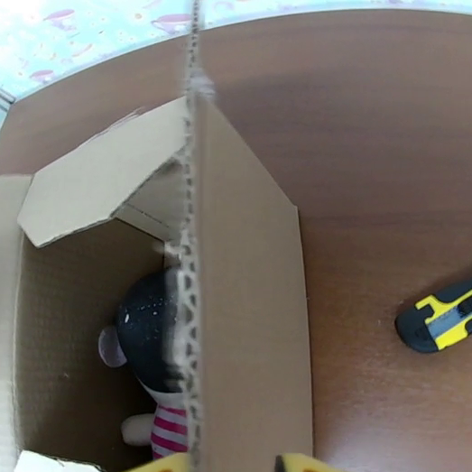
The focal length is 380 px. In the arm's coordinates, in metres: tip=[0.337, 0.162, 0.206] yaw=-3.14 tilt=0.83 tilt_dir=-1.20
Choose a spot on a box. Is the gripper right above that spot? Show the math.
Box: pixel (25, 225)
Where the gripper would land: (342, 404)
Error right in the image ≈ -0.148 m
Error up in the image ≈ 0.102 m
Image right, in the arm's axes = (cos(yaw), sin(yaw)) = (cos(-3.14), sin(-3.14)) = (-1.000, -0.002)
Image up, in the arm's axes = (-sin(yaw), cos(yaw)) = (0.002, -1.000)
Move = error right × image right + error up × image up = -0.148 × (-1.000, -0.002) + 0.102 × (0.002, -1.000) = (0.148, -0.102) m
Target = tip + move = (0.337, 0.162) + (0.148, -0.102) = (0.485, 0.060) m
Distance to move = √(0.148² + (-0.102)²) = 0.180 m
Lined up (within 0.02 m)? 0.180 ≥ 0.02, so no
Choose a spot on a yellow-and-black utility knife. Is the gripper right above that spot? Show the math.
Yellow-and-black utility knife: pixel (457, 310)
Where the gripper would land: (342, 404)
Error right in the image ≈ 0.089 m
Error up in the image ≈ 0.060 m
Image right, in the arm's axes = (cos(yaw), sin(yaw)) = (cos(-3.14), sin(-3.14)) = (-1.000, -0.002)
Image up, in the arm's axes = (-sin(yaw), cos(yaw)) = (0.002, -1.000)
Move = error right × image right + error up × image up = 0.089 × (-1.000, -0.002) + 0.060 × (0.002, -1.000) = (-0.089, -0.060) m
Target = tip + move = (0.337, 0.162) + (-0.089, -0.060) = (0.248, 0.102) m
Distance to move = √((-0.089)² + (-0.060)²) = 0.107 m
Lined up (within 0.02 m)? 0.107 ≥ 0.02, so no
